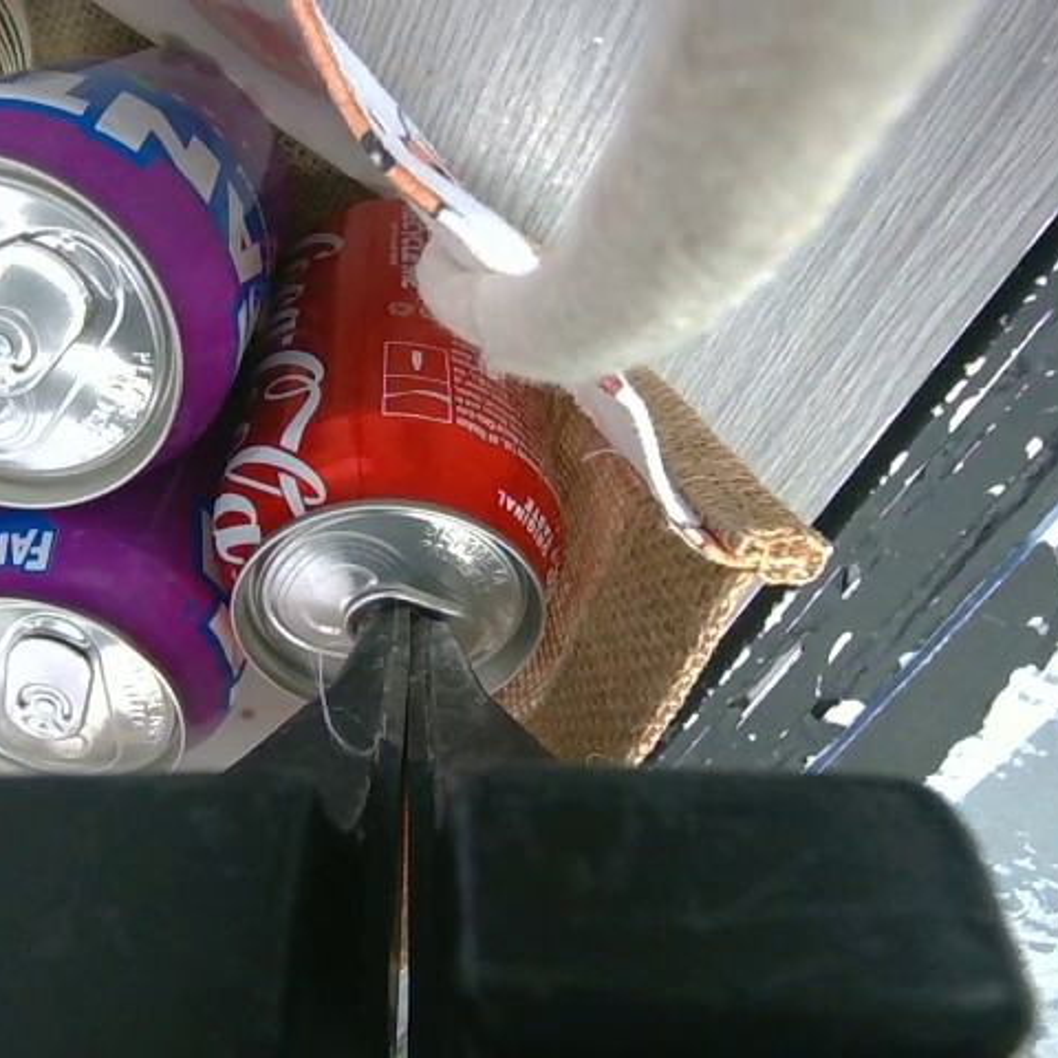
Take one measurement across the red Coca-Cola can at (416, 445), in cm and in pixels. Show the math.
Actual size ≈ 5.2 cm
Opposite edges: (232, 452), (538, 441)
Size in the image = √((538 - 232)² + (452 - 441)²) = 306 px
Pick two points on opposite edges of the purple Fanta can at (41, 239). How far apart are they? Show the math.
Actual size ≈ 6.3 cm
Opposite edges: (12, 78), (88, 499)
Size in the image = √((88 - 12)² + (499 - 78)²) = 428 px
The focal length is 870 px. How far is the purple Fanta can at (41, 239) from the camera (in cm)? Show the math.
Depth = focal length · actual size / size in the image = 870 · 6.3 / 428 = 12.8 cm
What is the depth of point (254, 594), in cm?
13.9
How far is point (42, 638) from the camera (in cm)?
14.6
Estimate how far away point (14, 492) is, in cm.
14.1
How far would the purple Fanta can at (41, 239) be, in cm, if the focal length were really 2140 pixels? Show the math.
Depth = focal length · actual size / size in the image = 2140 · 6.3 / 428 = 31.5 cm
